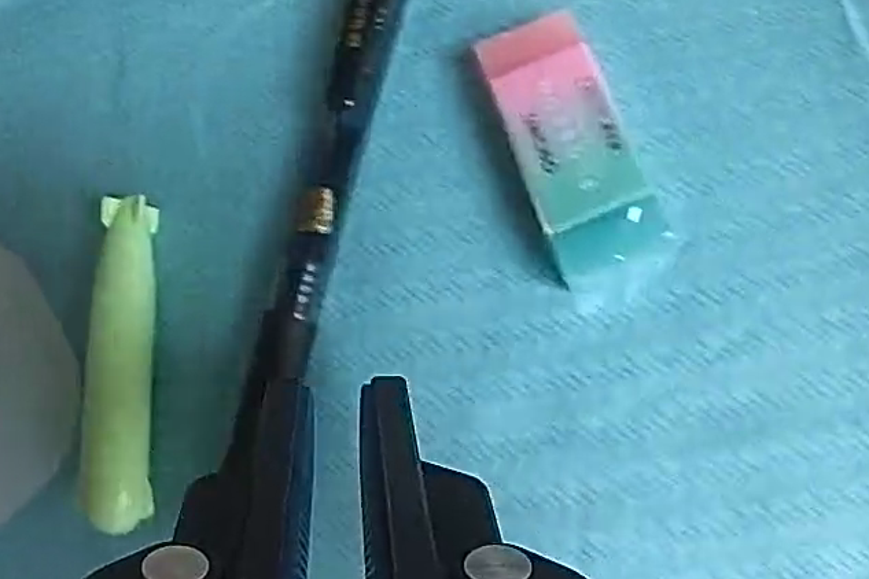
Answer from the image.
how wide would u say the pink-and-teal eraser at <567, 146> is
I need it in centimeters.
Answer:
2.0 cm.
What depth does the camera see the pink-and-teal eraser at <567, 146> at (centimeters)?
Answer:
13.9 cm.
